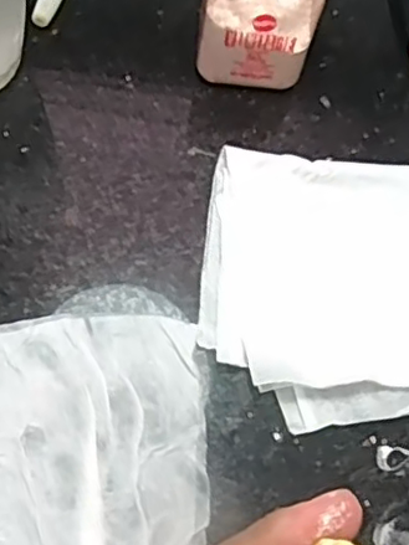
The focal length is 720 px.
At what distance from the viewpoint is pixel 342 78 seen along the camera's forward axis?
0.292m

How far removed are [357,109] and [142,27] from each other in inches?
3.70

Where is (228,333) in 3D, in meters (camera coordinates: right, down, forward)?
(0.007, 0.020, 0.233)

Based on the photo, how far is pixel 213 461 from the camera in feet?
0.731

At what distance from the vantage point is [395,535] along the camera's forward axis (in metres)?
0.220

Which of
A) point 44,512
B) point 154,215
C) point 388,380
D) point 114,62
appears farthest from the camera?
point 114,62

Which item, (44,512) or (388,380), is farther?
(388,380)

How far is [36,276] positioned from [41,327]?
0.063 feet

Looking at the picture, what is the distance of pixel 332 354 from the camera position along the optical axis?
23.4cm

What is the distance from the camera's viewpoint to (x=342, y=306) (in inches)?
9.64

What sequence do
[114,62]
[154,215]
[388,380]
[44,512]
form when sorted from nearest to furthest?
[44,512], [388,380], [154,215], [114,62]

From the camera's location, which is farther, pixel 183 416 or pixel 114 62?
pixel 114 62

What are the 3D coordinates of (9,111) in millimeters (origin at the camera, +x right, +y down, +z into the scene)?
(-75, -62, 268)

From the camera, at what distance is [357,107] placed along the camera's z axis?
28.7 cm

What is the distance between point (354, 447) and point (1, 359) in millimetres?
116

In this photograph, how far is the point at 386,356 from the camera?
0.777 feet

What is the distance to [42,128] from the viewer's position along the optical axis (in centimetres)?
26.6

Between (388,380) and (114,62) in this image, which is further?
(114,62)

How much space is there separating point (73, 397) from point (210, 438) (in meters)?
0.045

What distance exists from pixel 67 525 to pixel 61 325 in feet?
0.204

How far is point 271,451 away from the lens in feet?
0.743

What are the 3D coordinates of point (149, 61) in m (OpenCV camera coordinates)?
(-0.022, -0.085, 0.286)

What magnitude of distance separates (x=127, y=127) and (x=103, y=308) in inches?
2.95
